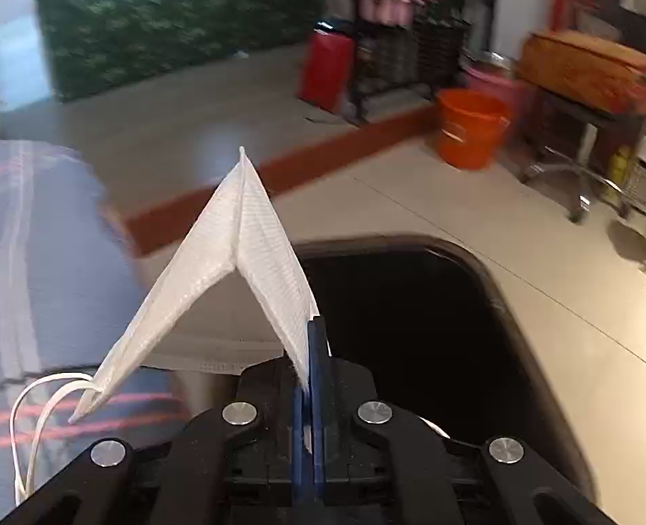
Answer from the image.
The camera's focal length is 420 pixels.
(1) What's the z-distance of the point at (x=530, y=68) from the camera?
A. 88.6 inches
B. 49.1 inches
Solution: B
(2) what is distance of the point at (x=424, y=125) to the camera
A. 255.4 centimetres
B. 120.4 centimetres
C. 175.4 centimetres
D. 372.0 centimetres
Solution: C
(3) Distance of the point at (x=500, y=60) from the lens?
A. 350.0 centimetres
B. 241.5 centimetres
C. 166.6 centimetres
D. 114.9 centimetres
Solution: C
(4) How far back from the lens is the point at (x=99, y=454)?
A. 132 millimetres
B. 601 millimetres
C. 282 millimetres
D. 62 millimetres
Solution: D
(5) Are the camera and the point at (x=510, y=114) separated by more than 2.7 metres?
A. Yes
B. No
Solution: B
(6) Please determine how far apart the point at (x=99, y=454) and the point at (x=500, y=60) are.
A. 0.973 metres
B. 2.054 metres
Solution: B
